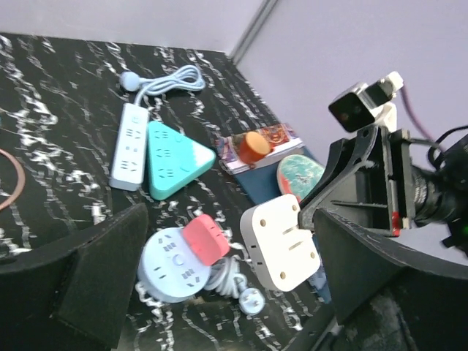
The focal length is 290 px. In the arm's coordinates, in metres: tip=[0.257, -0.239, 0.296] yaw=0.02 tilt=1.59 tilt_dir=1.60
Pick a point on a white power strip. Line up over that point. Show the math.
White power strip: at (127, 173)
Going straight down, the gripper lands at: (114, 333)
Offset right in the picture ≈ -0.046 m, ignoring height (the point only appears right of the landing spot because of the viewpoint)
Offset up in the picture ≈ 0.210 m
Picture right, in the arm's axes = (cos(yaw), sin(yaw)) = (cos(0.02), sin(0.02)) = (1.000, 0.020)
Picture up, in the arm's axes = (-sin(yaw), cos(yaw)) = (-0.020, 1.000)
Move = offset right × picture right + offset up × picture up = -0.046 × (1.000, 0.020) + 0.210 × (-0.020, 1.000) = (-0.050, 0.209) m
Goal = tip + move = (0.257, -0.239) + (-0.050, 0.209) = (0.207, -0.030) m
Distance to move = √((-0.050)² + 0.209²) = 0.215 m
Lined up already (within 0.02 m)? 0.215 ≥ 0.02, so no
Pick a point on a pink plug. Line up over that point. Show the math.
Pink plug: at (202, 233)
Going straight down, the gripper lands at: (114, 333)
Offset right in the picture ≈ 0.070 m
Offset up in the picture ≈ 0.120 m
Picture right, in the arm's axes = (cos(yaw), sin(yaw)) = (cos(0.02), sin(0.02)) = (1.000, 0.020)
Picture up, in the arm's axes = (-sin(yaw), cos(yaw)) = (-0.020, 1.000)
Move = offset right × picture right + offset up × picture up = 0.070 × (1.000, 0.020) + 0.120 × (-0.020, 1.000) = (0.068, 0.121) m
Goal = tip + move = (0.257, -0.239) + (0.068, 0.121) = (0.325, -0.118) m
Distance to move = √(0.068² + 0.121²) = 0.139 m
Lined up already (within 0.02 m)? 0.139 ≥ 0.02, so no
